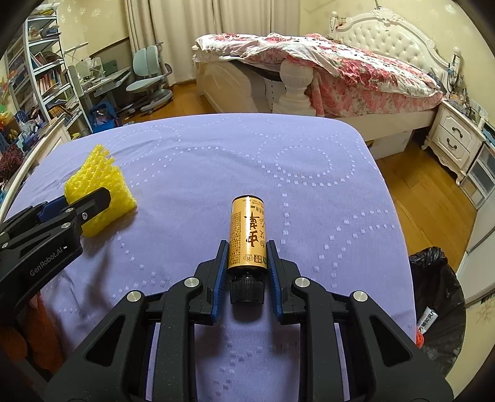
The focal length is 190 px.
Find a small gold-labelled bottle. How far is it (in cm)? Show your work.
Pixel: (246, 270)
Opposite edges: (229, 249), (266, 249)
Span in the image = 266 - 229 = 37 px
True span ≈ 2.1 cm
Depth = focal length · true span / span in the image = 190 · 2.1 / 37 = 10.8 cm
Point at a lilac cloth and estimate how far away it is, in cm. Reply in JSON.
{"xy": [332, 221], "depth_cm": 13.5}
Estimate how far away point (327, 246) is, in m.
0.123
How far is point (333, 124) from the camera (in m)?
0.228
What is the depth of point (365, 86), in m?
0.499
